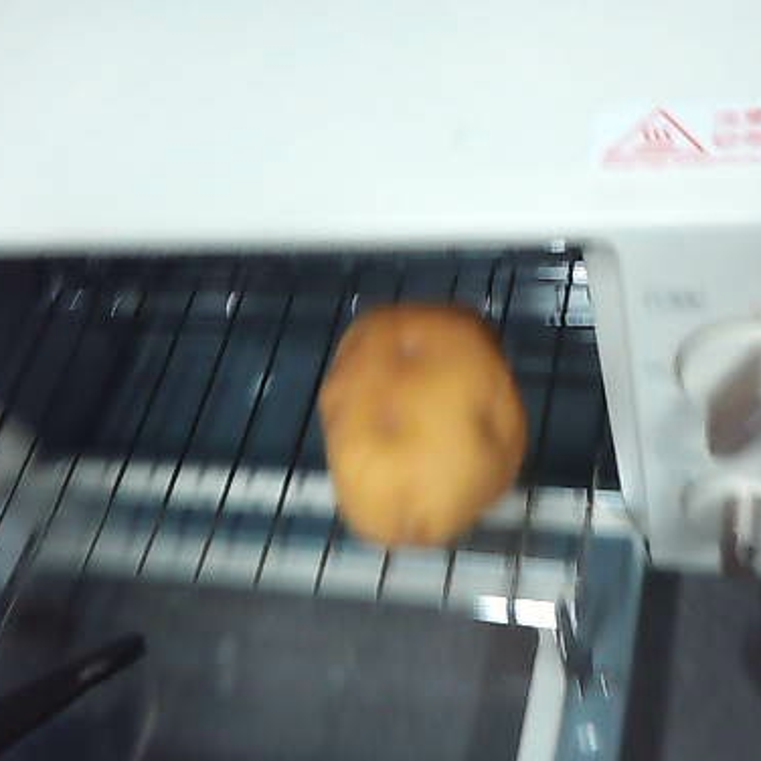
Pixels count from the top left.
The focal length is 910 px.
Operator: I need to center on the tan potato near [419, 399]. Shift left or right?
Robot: Confirmed: left.
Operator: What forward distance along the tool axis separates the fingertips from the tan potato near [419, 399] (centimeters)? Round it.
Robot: 14 centimeters forward.
